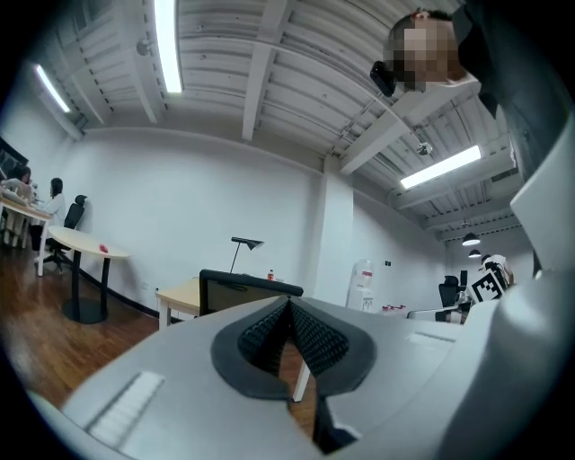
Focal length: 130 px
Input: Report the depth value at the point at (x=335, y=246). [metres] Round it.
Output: roughly 1.8 meters
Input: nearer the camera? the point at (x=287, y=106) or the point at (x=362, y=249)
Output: the point at (x=287, y=106)
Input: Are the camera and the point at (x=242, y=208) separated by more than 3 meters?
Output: no
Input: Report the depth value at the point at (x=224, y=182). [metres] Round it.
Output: roughly 1.7 meters
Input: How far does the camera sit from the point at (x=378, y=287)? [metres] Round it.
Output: roughly 2.2 meters
